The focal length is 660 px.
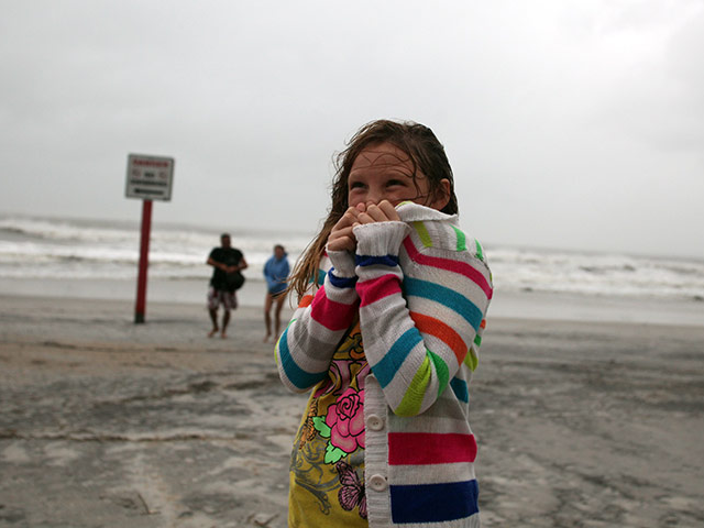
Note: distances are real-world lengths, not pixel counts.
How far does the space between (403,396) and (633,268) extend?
1785 inches

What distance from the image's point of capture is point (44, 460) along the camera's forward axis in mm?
3997

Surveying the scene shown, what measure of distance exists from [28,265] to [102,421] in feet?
68.5

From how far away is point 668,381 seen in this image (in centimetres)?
765

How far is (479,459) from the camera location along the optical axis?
4366mm

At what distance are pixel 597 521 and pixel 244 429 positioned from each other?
8.32ft

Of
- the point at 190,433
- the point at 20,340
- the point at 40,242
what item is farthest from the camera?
the point at 40,242

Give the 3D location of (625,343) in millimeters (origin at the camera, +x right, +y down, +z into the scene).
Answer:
(4743, 1384, 11406)

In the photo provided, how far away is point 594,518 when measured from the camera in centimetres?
344

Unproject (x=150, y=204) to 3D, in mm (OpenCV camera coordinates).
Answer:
(-3547, -1054, 11610)

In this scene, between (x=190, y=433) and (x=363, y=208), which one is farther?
(x=190, y=433)

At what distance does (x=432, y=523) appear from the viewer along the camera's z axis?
1444 millimetres

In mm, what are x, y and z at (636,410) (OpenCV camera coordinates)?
(2577, 1331, 5955)

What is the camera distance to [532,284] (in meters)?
29.6

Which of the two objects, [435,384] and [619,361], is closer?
[435,384]

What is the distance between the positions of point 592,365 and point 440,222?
7827 millimetres

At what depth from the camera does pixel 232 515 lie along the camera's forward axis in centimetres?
336

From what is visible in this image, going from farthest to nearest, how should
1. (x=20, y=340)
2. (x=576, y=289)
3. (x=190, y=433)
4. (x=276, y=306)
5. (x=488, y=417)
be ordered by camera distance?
(x=576, y=289), (x=276, y=306), (x=20, y=340), (x=488, y=417), (x=190, y=433)

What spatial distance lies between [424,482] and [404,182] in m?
0.72

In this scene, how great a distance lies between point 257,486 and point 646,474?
8.00 feet

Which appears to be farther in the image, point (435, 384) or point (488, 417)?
point (488, 417)

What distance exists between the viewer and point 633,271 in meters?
41.6

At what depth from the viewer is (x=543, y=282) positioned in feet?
102
